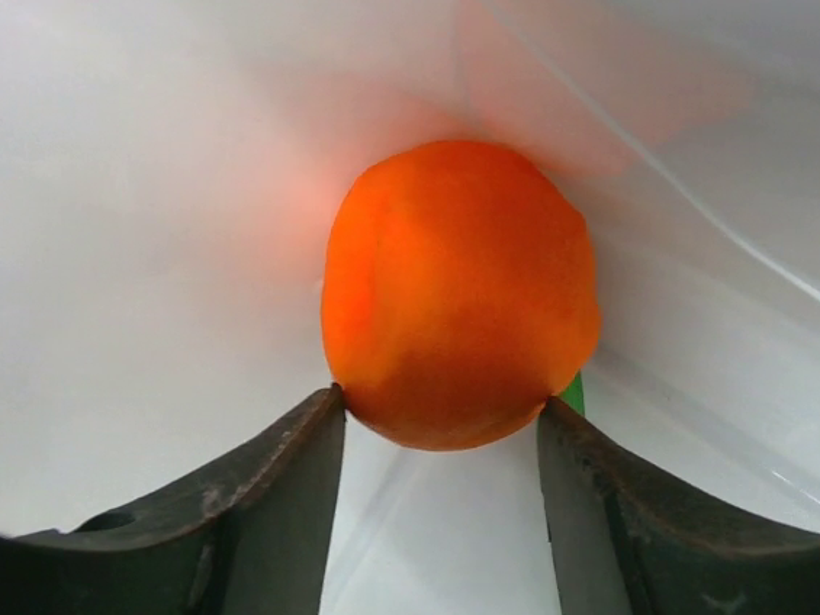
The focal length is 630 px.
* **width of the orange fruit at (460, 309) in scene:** 2.6 in
